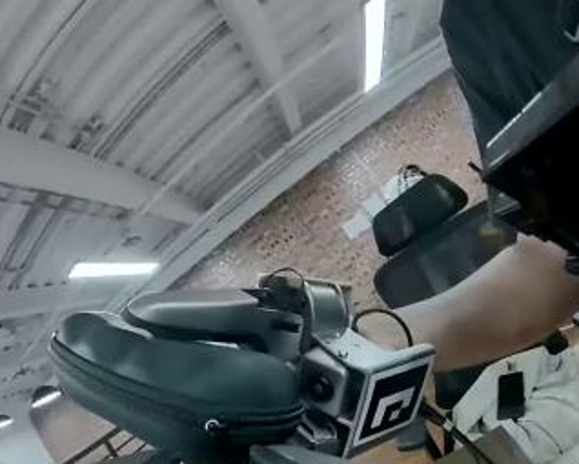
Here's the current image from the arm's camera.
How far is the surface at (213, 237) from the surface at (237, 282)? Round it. about 0.8 m
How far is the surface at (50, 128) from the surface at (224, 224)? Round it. about 2.6 m
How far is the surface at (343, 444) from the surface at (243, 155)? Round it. about 3.7 m
